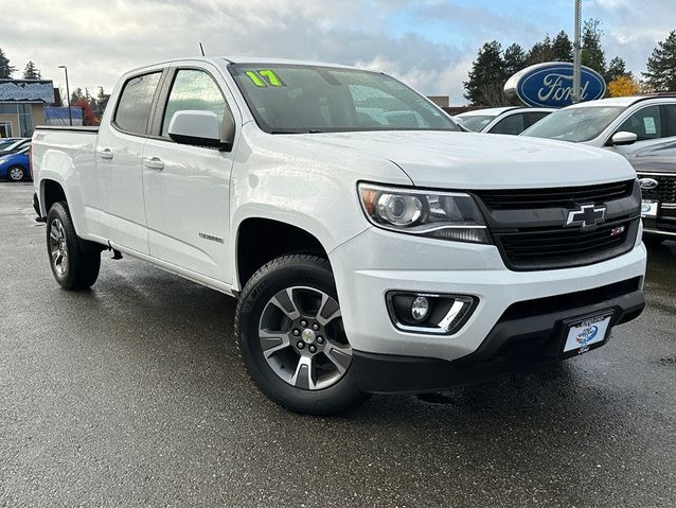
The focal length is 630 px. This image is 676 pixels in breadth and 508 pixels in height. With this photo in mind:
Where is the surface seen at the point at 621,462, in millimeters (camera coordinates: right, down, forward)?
(1246, 918, 2776)

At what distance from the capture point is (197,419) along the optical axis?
10.5 ft

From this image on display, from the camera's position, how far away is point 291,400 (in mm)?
3172

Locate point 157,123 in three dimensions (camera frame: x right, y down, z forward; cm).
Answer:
(-123, -89, 430)

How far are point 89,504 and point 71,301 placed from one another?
3315mm

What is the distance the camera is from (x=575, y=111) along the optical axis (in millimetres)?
8397

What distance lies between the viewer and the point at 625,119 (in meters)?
7.56

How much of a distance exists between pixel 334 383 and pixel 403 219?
930mm

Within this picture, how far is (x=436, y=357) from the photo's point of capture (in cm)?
265

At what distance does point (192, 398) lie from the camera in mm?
3471

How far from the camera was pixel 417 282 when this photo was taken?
8.43 feet

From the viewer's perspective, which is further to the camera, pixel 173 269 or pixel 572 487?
pixel 173 269

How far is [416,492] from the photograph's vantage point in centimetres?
256

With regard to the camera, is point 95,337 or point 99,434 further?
point 95,337

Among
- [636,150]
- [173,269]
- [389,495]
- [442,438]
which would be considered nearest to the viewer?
[389,495]

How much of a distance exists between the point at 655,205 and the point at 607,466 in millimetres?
4395

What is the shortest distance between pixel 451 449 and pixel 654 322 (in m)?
2.70

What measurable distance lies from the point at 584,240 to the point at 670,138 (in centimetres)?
576

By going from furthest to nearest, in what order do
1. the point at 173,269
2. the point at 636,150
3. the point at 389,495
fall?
the point at 636,150, the point at 173,269, the point at 389,495

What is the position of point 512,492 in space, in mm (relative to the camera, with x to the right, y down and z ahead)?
(707, 966, 2559)

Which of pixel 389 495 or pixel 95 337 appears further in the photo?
pixel 95 337

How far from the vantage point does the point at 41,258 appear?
7523 millimetres

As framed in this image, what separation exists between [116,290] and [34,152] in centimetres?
158
